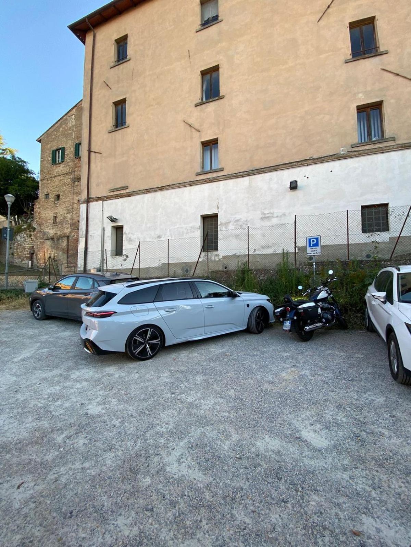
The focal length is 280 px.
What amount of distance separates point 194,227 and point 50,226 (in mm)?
16251

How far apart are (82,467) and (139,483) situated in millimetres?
539

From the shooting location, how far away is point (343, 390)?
355cm

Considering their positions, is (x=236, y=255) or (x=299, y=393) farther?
(x=236, y=255)

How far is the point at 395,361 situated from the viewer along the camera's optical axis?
3723mm

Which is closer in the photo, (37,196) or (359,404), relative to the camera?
(359,404)

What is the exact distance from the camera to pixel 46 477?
7.16 ft

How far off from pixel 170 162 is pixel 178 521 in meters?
15.5

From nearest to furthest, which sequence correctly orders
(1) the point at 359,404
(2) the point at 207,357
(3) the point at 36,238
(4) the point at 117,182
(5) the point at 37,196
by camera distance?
(1) the point at 359,404, (2) the point at 207,357, (4) the point at 117,182, (3) the point at 36,238, (5) the point at 37,196

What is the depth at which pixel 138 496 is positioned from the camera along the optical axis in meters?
1.98

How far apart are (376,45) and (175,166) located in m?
10.1

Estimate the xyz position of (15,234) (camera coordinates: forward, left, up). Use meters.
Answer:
(26.28, 17.85, 3.65)

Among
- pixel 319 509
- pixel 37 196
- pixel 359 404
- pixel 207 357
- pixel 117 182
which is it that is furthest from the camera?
pixel 37 196

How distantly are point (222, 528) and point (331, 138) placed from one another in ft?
44.9

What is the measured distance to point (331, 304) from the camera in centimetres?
634

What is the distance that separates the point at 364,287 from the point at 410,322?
5.01 m

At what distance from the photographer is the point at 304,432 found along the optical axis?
2.69 meters

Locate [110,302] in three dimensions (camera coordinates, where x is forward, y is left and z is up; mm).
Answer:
(4762, 1619, -499)

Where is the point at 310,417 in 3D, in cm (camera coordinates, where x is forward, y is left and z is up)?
(294, -110, -152)

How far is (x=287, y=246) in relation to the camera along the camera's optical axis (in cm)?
1232

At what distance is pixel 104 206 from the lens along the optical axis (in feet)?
55.1

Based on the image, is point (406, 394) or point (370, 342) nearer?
point (406, 394)

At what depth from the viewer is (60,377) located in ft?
13.9
